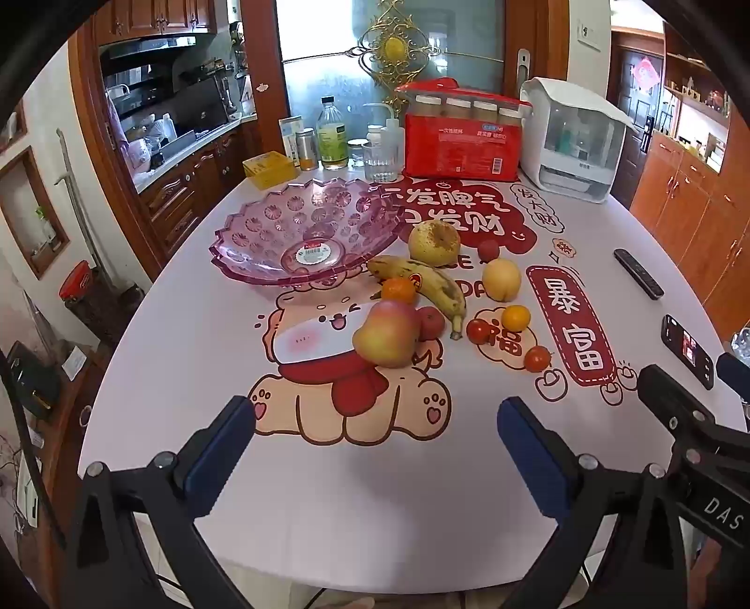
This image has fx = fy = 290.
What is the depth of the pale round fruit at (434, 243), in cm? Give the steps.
Physical size ~ 6.9 cm
Edges: (408, 243), (460, 243)
Apparent size = 460 - 408 = 52 px
Depth = focal length * physical size / apparent size = 290 * 6.9 / 52 = 38.5 cm
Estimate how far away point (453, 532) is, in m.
0.185
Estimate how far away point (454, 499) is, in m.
0.205
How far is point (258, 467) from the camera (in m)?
0.228
